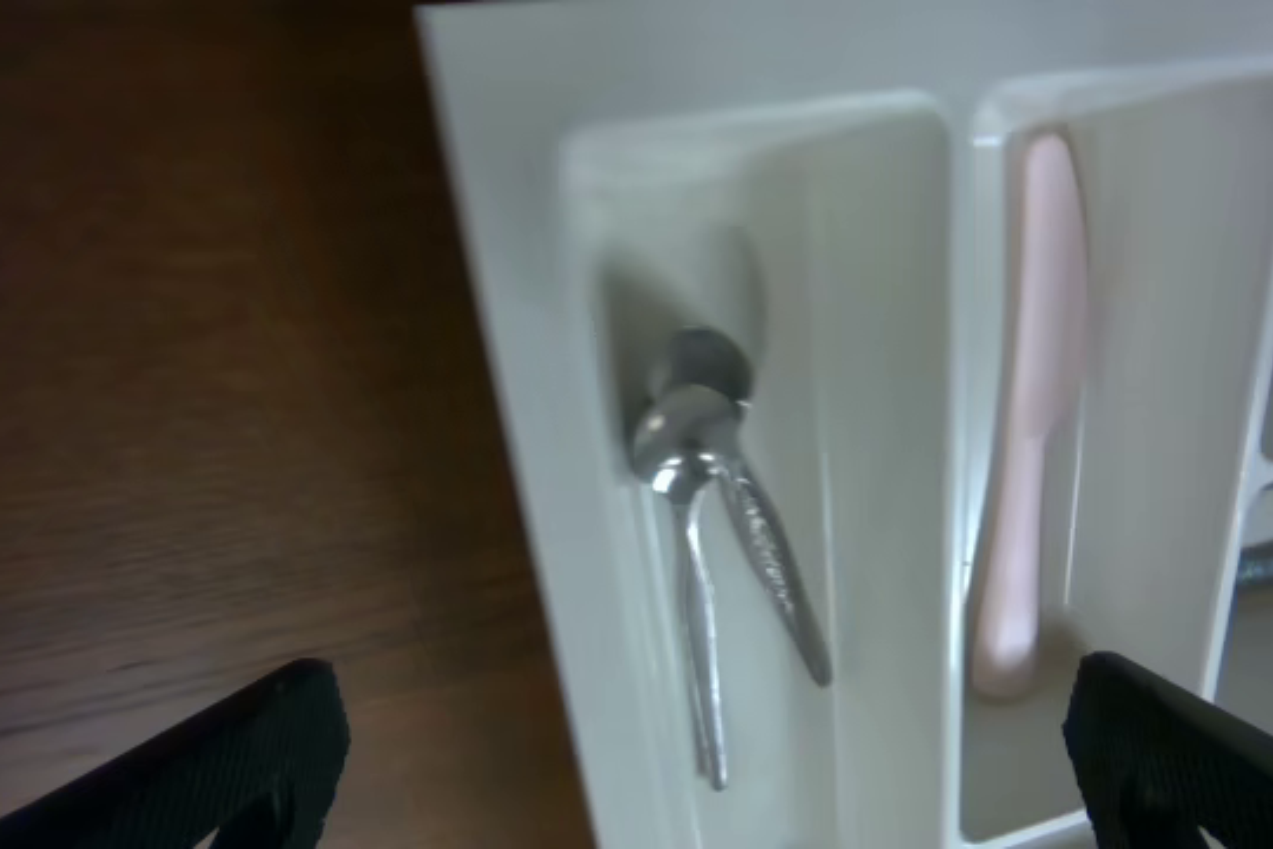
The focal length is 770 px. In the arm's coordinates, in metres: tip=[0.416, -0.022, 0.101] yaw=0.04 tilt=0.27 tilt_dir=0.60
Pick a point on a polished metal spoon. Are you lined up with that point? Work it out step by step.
Polished metal spoon: pixel (701, 369)
Going straight down, the gripper lands at: (616, 443)
Offset right in the picture ≈ 0.020 m
Offset up in the picture ≈ 0.018 m
Picture right, in the arm's axes = (cos(yaw), sin(yaw)) = (cos(0.04), sin(0.04)) = (0.999, 0.040)
Picture up, in the arm's axes = (-sin(yaw), cos(yaw)) = (-0.040, 0.999)
Move = offset right * picture right + offset up * picture up = 0.020 * (0.999, 0.040) + 0.018 * (-0.040, 0.999) = (0.019, 0.019) m
Goal = tip + move = (0.416, -0.022) + (0.019, 0.019) = (0.435, -0.003) m
Distance to move = sqrt(0.019^2 + 0.019^2) = 0.027 m
Lined up (within 0.02 m)? 0.027 >= 0.02, so no
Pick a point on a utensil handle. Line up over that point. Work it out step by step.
Utensil handle: pixel (696, 586)
Going straight down, the gripper lands at: (616, 443)
Offset right in the picture ≈ 0.023 m
Offset up in the picture ≈ -0.049 m
Picture right, in the arm's axes = (cos(yaw), sin(yaw)) = (cos(0.04), sin(0.04)) = (0.999, 0.040)
Picture up, in the arm's axes = (-sin(yaw), cos(yaw)) = (-0.040, 0.999)
Move = offset right * picture right + offset up * picture up = 0.023 * (0.999, 0.040) + (-0.049) * (-0.040, 0.999) = (0.025, -0.048) m
Goal = tip + move = (0.416, -0.022) + (0.025, -0.048) = (0.441, -0.070) m
Distance to move = sqrt(0.025^2 + (-0.048)^2) = 0.054 m
Lined up before the move (within 0.02 m)? 0.054 >= 0.02, so no
